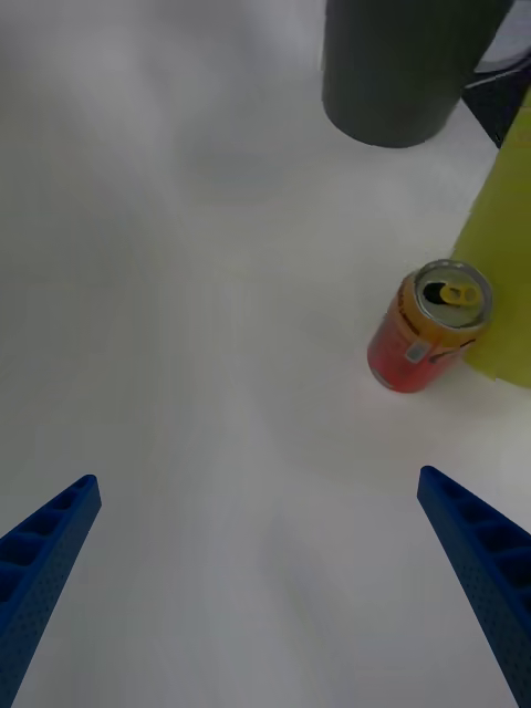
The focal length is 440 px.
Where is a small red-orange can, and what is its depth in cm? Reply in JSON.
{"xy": [426, 329], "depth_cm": 28.4}
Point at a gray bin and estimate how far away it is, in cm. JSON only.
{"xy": [405, 66], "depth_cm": 41.6}
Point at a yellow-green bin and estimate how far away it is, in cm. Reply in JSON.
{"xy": [502, 267], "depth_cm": 29.9}
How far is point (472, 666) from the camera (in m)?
0.302
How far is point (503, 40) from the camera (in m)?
1.575
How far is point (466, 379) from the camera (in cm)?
38.6
